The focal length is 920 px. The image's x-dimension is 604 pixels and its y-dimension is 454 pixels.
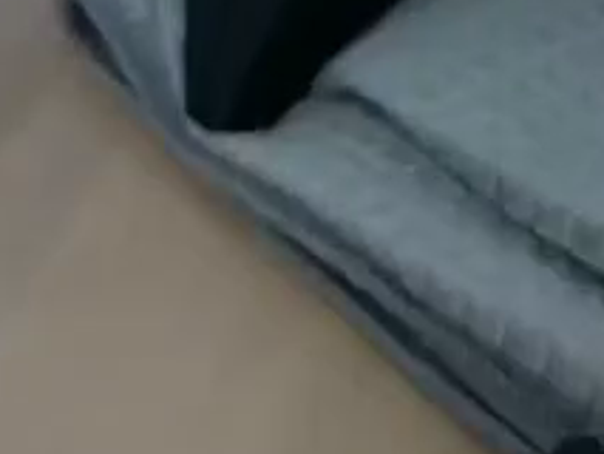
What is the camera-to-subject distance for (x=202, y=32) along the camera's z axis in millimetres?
152

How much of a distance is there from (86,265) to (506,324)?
0.226 ft

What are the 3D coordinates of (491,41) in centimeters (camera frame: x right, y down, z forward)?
(3.1, -3.0, 14.8)

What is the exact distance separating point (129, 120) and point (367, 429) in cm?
7.5

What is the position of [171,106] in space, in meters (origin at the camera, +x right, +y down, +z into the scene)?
(-0.020, -0.019, 0.162)

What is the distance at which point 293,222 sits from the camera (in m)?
0.15

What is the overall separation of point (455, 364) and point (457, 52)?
0.05 meters

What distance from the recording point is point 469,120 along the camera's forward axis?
138mm

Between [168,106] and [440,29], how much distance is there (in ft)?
0.15

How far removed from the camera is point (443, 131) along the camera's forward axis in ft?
0.45

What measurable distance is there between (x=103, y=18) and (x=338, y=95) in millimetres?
48

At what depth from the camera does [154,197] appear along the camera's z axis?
16.3 centimetres

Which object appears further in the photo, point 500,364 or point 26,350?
point 26,350

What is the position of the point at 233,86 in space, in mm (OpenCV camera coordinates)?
(-9, -21, 151)

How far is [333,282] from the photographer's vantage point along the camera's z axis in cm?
14.5

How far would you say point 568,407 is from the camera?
114 millimetres

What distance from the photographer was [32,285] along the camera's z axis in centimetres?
15.3

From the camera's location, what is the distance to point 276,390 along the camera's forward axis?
0.14m

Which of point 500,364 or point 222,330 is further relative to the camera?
point 222,330
